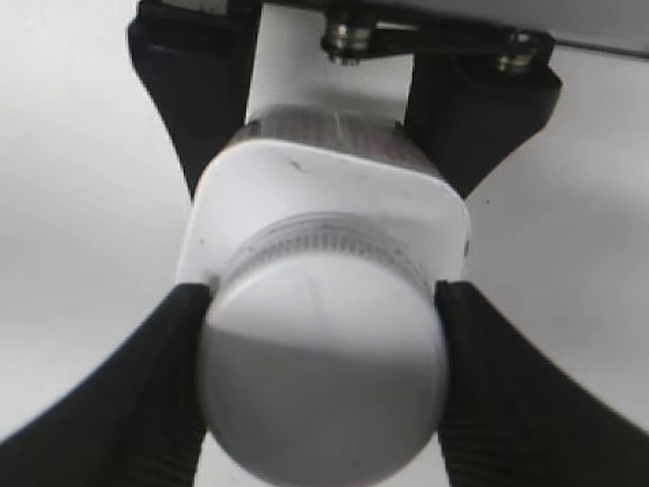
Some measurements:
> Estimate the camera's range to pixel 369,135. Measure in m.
0.144 m
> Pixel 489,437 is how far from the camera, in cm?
9.1 cm
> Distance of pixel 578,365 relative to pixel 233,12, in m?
0.176 m
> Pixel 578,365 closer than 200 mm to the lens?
nope
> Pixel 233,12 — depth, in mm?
143 mm
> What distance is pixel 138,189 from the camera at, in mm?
225 mm
